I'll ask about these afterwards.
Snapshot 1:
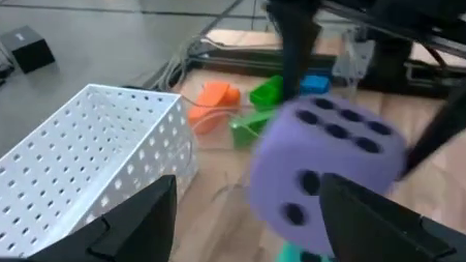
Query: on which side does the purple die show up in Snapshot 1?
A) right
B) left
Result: A)
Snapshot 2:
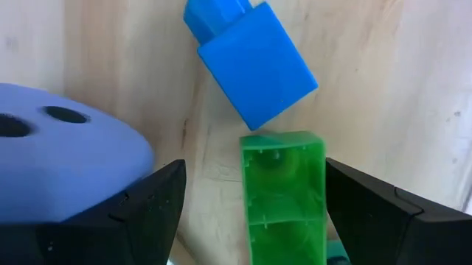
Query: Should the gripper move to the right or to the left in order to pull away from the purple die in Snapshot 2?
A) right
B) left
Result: A)
